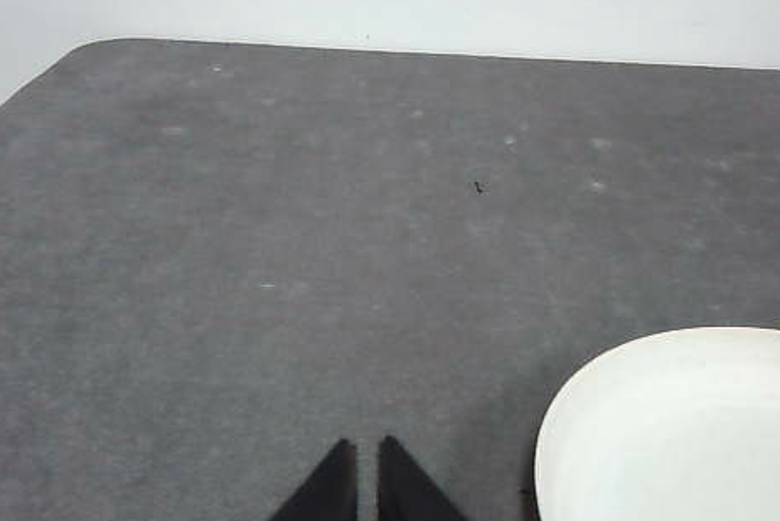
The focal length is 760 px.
I need to line up with the white plate near (735, 506). How far sideways?
right 12.8cm
Report the distance the white plate near (735, 506) lies ahead of the fingertips along the gripper's heading.
12.1cm
My camera shows the white plate near (735, 506); should I move up or down in this frame to point straight at it?
down
